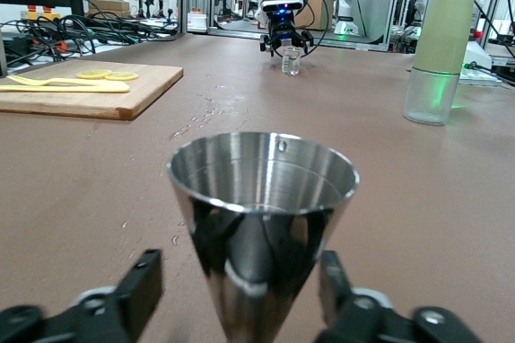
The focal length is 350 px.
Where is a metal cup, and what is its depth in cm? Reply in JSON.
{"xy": [263, 198], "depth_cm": 9.7}
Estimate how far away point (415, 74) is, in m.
0.55
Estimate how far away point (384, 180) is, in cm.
34.9
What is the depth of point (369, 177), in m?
0.35
